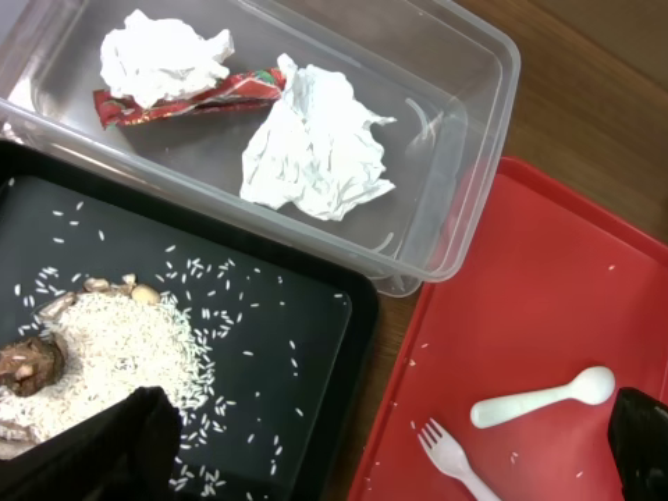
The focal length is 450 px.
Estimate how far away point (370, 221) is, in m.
0.369
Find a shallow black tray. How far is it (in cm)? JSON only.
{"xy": [313, 354], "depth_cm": 34.1}
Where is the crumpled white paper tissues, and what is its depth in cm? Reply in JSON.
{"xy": [313, 146], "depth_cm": 34.4}
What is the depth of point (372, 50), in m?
0.378
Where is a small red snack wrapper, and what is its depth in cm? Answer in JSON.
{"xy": [194, 95], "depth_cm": 30.7}
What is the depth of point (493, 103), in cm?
31.7
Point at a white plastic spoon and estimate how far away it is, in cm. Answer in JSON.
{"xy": [540, 401], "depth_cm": 39.2}
